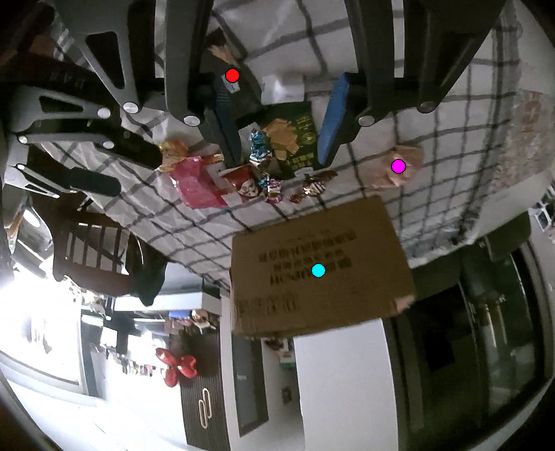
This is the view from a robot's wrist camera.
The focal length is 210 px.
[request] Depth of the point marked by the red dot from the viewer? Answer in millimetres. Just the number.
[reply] 138
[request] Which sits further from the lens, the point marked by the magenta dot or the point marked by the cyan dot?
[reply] point marked by the cyan dot
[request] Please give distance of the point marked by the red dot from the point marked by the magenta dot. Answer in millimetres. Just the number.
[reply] 188
